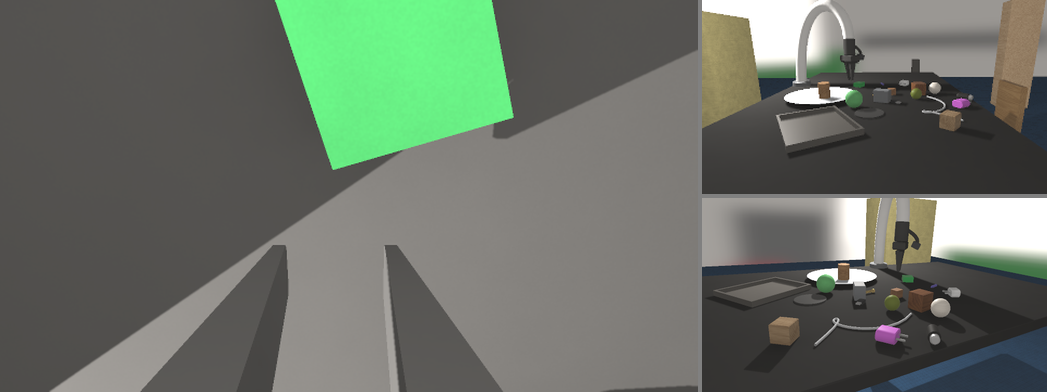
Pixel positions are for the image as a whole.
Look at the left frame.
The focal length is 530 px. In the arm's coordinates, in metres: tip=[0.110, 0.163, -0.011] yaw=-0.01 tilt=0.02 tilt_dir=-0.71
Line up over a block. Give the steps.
Block: at (396, 71)
Going straight down, the gripper lands at: (337, 199)
Error right in the picture ≈ 0.013 m
Error up in the picture ≈ 0.036 m
Picture right, in the arm's axes = (cos(yaw), sin(yaw)) = (cos(-0.01), sin(-0.01)) = (1.000, -0.010)
Picture up, in the arm's axes = (-sin(yaw), cos(yaw)) = (0.010, 1.000)
Move = error right × picture right + error up × picture up = 0.013 × (1.000, -0.010) + 0.036 × (0.010, 1.000) = (0.013, 0.036) m
New position = tip + move = (0.110, 0.163) + (0.013, 0.036) = (0.123, 0.199) m
Length of the move = √(0.013² + 0.036²) = 0.038 m
Lined up before the move (within 0.02 m)? 0.038 ≥ 0.02, so no
